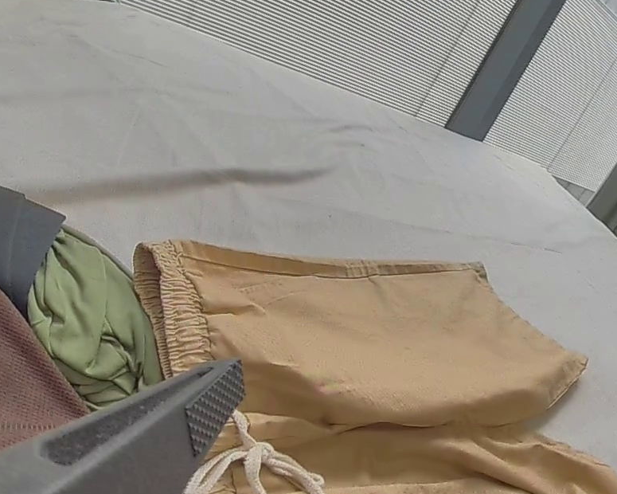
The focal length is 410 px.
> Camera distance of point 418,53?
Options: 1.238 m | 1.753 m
1.238 m
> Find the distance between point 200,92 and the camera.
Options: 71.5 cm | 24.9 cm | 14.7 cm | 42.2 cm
71.5 cm
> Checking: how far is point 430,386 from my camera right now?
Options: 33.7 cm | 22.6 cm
33.7 cm
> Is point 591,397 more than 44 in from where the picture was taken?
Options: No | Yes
No
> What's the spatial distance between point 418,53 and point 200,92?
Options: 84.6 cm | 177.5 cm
84.6 cm
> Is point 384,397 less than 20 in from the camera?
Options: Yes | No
Yes
